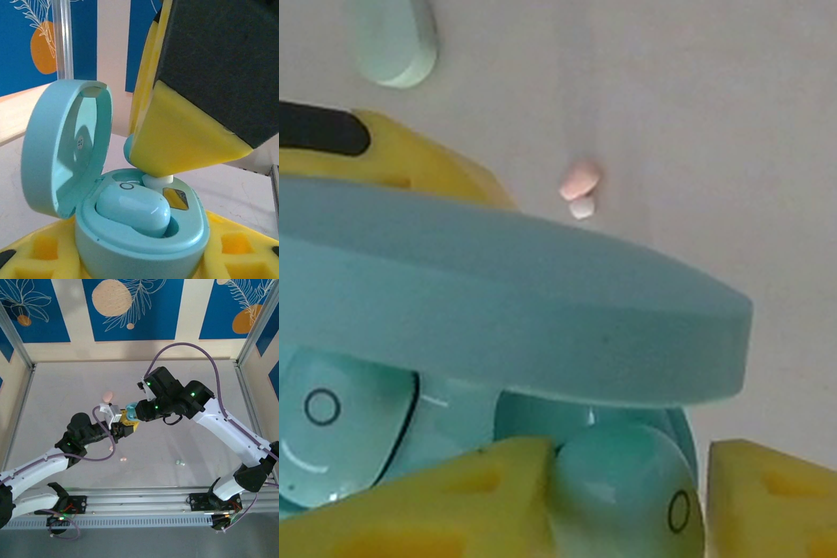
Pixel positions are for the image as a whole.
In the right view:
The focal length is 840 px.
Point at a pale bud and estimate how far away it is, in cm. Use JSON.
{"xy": [393, 26], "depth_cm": 41.9}
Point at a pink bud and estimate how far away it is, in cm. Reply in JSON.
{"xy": [578, 184], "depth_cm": 39.4}
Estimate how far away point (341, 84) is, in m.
0.46
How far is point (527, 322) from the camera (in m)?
0.07
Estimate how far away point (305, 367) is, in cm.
9.5
